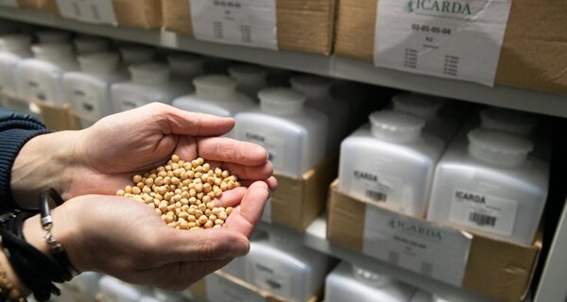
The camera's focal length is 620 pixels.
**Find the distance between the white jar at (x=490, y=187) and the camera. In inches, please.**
Around 21.5 in.

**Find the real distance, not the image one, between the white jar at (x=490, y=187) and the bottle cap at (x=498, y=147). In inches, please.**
Around 1.4 in.

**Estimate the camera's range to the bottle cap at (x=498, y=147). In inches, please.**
Around 21.6 in.

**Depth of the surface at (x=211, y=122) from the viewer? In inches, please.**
Around 22.9 in.

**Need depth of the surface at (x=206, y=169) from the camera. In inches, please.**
Around 23.4 in.

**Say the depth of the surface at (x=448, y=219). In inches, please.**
Around 22.8 in.

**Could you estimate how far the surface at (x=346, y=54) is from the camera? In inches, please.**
Around 22.9 in.

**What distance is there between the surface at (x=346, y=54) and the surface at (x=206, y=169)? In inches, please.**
Around 6.7 in.

